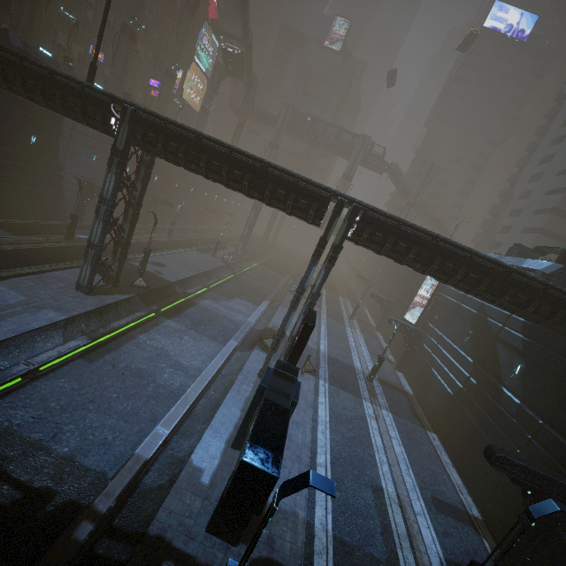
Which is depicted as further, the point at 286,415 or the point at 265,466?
the point at 286,415

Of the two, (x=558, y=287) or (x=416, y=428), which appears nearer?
(x=558, y=287)

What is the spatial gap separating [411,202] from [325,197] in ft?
161

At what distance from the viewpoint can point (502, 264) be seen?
1454 centimetres

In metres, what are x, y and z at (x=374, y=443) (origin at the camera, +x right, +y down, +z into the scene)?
(5.42, 9.51, 16.77)

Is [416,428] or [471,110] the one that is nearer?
[416,428]

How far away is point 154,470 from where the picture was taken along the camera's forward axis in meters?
11.1

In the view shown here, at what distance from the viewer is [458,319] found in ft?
80.1

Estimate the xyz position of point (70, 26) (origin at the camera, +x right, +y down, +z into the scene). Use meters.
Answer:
(-24.94, -30.02, 33.19)

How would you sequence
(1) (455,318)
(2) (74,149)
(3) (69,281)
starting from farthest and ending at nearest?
(2) (74,149), (1) (455,318), (3) (69,281)

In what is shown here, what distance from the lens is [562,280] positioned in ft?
59.5

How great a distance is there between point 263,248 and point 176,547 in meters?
65.1

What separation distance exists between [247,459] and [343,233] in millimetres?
11961

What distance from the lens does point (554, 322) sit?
14.8 meters

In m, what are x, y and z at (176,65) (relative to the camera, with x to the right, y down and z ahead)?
(-15.85, -32.43, 42.09)

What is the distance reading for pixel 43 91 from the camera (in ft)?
53.8

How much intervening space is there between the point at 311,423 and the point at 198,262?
87.2ft

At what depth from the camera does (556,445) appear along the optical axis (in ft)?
41.8

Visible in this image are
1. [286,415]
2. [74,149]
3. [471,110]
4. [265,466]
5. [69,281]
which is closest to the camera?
[265,466]

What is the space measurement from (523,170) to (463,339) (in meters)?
46.4

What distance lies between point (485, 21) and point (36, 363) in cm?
9504

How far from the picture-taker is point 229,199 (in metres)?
74.1

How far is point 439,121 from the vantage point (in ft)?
218
